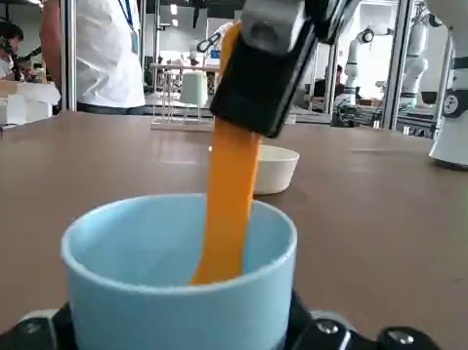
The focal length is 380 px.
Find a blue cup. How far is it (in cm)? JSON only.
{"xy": [177, 329], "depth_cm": 8.5}
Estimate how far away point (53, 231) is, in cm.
32.2
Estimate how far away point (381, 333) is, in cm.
9.7
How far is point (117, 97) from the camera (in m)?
1.55
